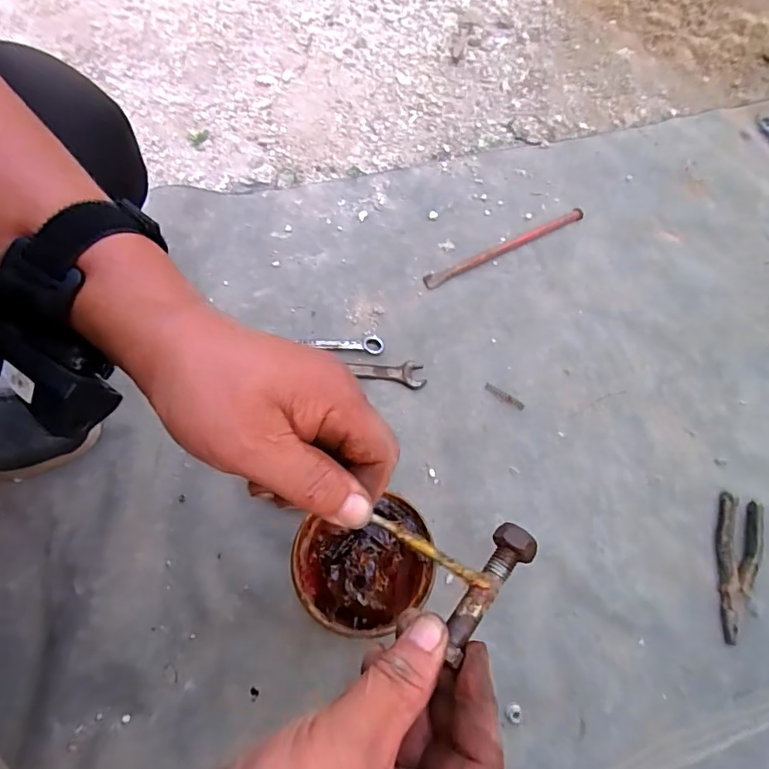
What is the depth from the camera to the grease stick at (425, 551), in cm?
21.8
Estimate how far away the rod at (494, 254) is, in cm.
74.6
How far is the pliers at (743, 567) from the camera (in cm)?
56.3
